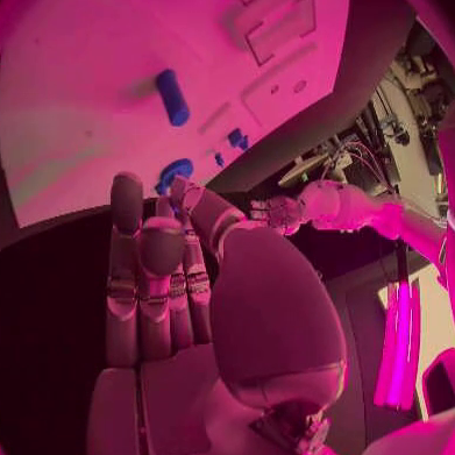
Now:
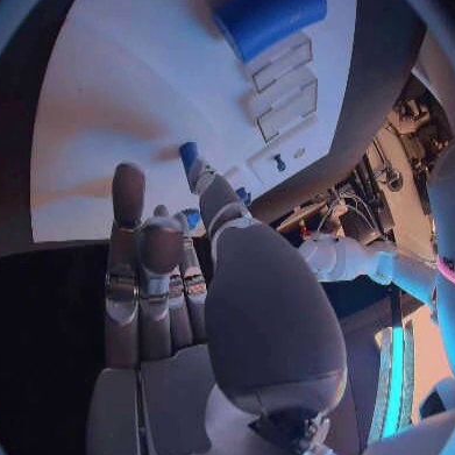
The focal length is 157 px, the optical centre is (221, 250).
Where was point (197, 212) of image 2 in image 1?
[189, 163]
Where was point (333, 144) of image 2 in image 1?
[336, 82]
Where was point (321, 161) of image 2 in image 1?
[324, 100]
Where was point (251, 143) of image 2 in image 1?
[243, 72]
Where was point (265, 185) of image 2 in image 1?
[264, 127]
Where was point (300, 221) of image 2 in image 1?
[303, 174]
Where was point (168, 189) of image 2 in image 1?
[152, 136]
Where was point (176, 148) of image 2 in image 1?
[154, 83]
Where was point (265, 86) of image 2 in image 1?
out of view
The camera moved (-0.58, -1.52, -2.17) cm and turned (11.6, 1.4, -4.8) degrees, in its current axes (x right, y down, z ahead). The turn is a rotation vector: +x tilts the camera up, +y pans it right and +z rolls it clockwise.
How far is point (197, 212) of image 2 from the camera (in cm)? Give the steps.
In image 1: (189, 163)
Lens distortion: too large to triangulate
Depth by eye ≈ 28.0 cm
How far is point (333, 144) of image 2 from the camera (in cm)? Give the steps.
In image 1: (336, 82)
Lens distortion: too large to triangulate
Depth by eye ≈ 25.7 cm
